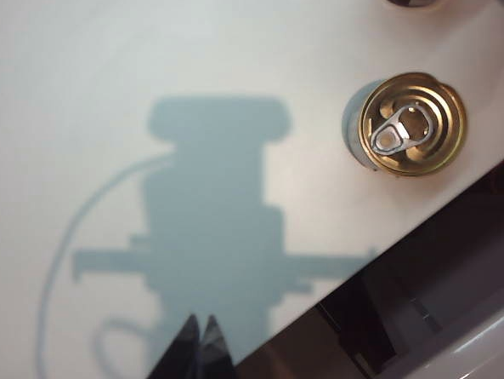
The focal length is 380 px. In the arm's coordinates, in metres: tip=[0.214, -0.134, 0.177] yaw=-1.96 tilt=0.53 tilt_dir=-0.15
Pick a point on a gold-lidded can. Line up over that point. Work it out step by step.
Gold-lidded can: at (406, 127)
Going straight down, the gripper lands at: (258, 236)
Error right in the picture ≈ 0.080 m
Error up in the picture ≈ 0.066 m
Picture right, in the arm's axes = (cos(yaw), sin(yaw)) = (cos(-1.96), sin(-1.96)) = (-0.379, -0.925)
Picture up, in the arm's axes = (-sin(yaw), cos(yaw)) = (0.925, -0.379)
Move = error right × picture right + error up × picture up = 0.080 × (-0.379, -0.925) + 0.066 × (0.925, -0.379) = (0.031, -0.099) m
Goal = tip + move = (0.214, -0.134) + (0.031, -0.099) = (0.245, -0.233) m
Distance to move = √(0.031² + (-0.099)²) = 0.104 m
Lined up to begin with (within 0.02 m)? 0.104 ≥ 0.02, so no
